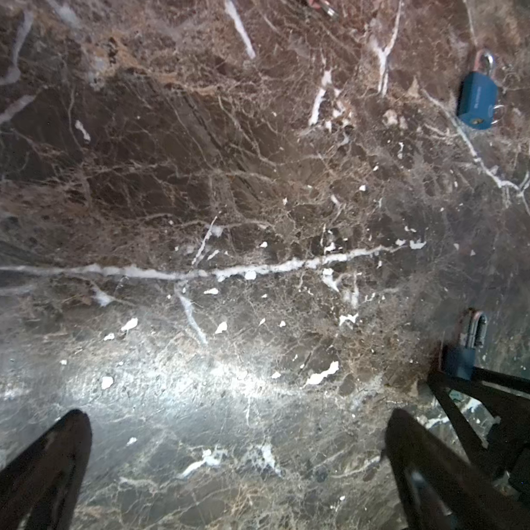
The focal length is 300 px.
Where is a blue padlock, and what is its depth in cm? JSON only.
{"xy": [479, 91], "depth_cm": 25.9}
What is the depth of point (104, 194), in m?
0.154
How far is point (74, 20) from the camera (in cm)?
14.2
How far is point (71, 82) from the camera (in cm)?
14.4
